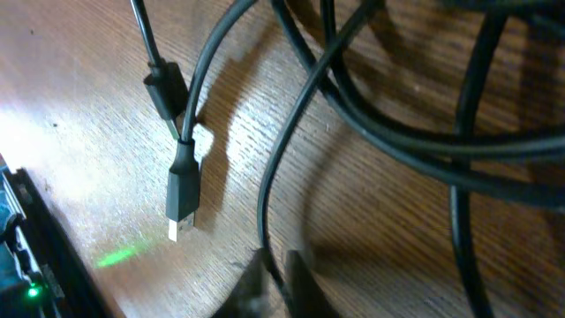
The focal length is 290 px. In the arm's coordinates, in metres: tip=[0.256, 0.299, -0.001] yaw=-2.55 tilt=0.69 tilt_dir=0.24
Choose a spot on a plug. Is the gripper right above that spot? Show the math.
Plug: at (183, 185)
Going straight down, the gripper lands at: (296, 251)
Gap right in the image ≈ -0.048 m
Gap up in the image ≈ 0.018 m
Image right, in the arm's axes = (cos(yaw), sin(yaw)) = (cos(-2.55), sin(-2.55)) = (-0.830, -0.558)
Image up, in the arm's axes = (-sin(yaw), cos(yaw)) = (0.558, -0.830)
Move = gap right * image right + gap up * image up = -0.048 * (-0.830, -0.558) + 0.018 * (0.558, -0.830) = (0.050, 0.012) m
Goal = tip + move = (0.256, 0.299) + (0.050, 0.012) = (0.306, 0.311) m
Length of the move = sqrt(0.050^2 + 0.012^2) = 0.051 m
Lined up (within 0.02 m)? 0.051 >= 0.02, so no
